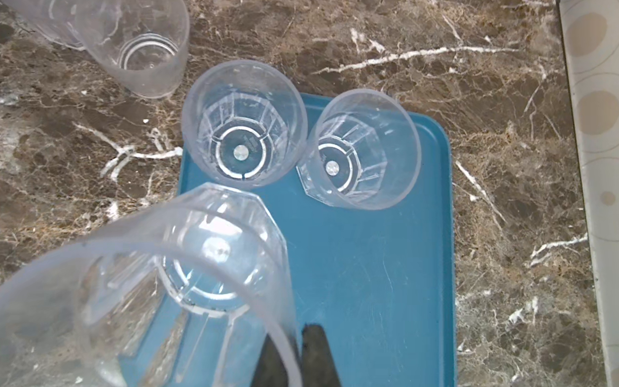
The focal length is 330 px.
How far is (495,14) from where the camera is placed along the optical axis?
1.359ft

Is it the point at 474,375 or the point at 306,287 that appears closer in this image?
the point at 306,287

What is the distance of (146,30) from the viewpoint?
0.287 meters

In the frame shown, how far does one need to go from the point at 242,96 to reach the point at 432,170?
0.711 ft

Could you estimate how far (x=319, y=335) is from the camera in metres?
0.093

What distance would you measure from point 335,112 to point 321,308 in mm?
167

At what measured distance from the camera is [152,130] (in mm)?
287

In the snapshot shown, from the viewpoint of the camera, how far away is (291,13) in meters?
0.334

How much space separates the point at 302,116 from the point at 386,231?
0.163m

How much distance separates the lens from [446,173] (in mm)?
359

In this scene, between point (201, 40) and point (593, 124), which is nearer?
point (201, 40)

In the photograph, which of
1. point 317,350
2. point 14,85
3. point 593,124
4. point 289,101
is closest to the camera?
point 317,350

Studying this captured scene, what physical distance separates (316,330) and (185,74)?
27.4 cm

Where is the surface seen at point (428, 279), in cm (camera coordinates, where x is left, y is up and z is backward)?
(-11.8, -7.8, -34.9)

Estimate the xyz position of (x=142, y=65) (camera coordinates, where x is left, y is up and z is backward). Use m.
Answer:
(0.152, 0.109, -0.286)

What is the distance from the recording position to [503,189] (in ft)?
1.286

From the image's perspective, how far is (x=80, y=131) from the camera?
270mm

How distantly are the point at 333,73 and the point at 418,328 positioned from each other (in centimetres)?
25.1

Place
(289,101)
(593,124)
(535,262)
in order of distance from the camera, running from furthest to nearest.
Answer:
(593,124) > (535,262) > (289,101)

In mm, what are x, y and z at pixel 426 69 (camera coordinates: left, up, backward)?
(-134, 134, -377)

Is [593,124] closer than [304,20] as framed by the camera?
No

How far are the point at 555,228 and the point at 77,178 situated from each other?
1.647 feet

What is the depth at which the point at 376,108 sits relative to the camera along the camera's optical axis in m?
0.263
